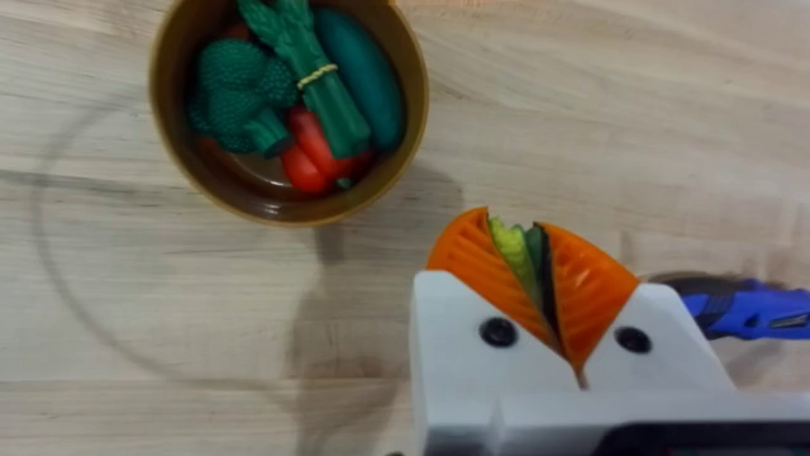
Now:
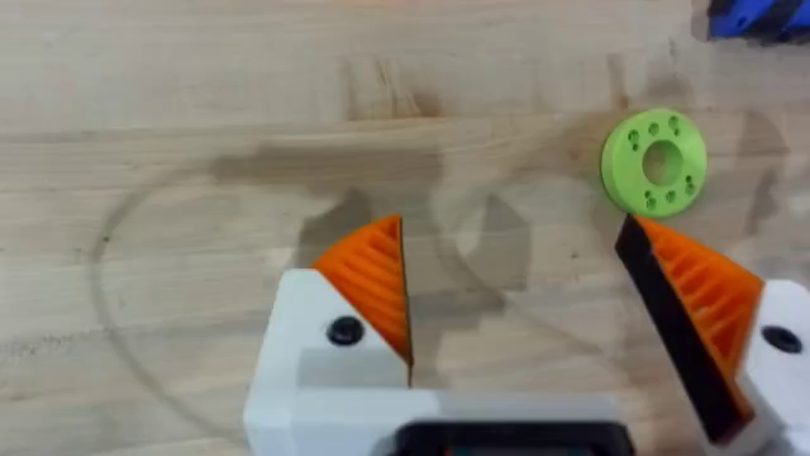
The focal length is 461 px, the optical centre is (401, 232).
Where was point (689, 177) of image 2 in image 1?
out of view
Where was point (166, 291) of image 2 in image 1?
out of view
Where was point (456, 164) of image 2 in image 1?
[394, 422]
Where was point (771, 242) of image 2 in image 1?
out of view
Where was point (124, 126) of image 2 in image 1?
out of view
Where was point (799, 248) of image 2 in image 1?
out of view
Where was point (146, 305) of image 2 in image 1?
out of view
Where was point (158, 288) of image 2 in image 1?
out of view
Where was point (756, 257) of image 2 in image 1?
out of view
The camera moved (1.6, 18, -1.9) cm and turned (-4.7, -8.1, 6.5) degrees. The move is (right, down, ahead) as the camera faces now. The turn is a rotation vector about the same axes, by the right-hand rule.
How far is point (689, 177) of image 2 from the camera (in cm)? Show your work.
Same point in image 1: out of view, so can't triangulate
Depth ≈ 40.9 cm
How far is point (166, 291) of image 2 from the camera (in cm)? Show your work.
Same point in image 1: out of view, so can't triangulate
Depth ≈ 36.7 cm
